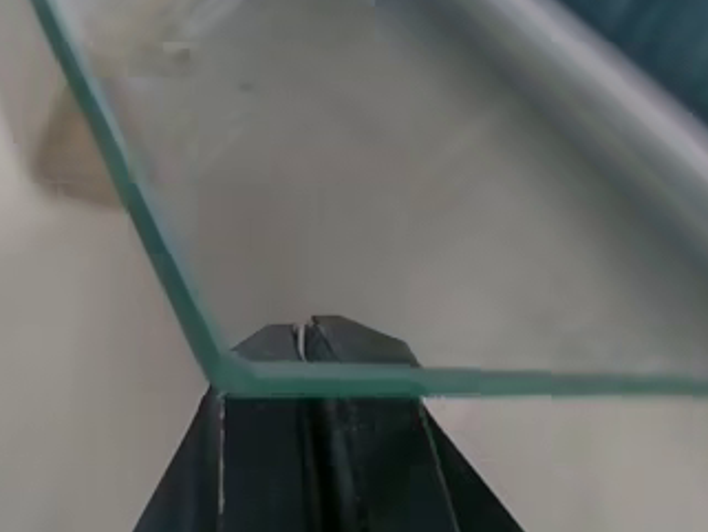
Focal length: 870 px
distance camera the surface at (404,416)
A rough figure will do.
About 7 cm.
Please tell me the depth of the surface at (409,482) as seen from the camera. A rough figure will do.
About 7 cm.
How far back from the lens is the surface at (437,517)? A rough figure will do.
About 6 cm.
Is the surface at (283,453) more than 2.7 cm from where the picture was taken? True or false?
True.
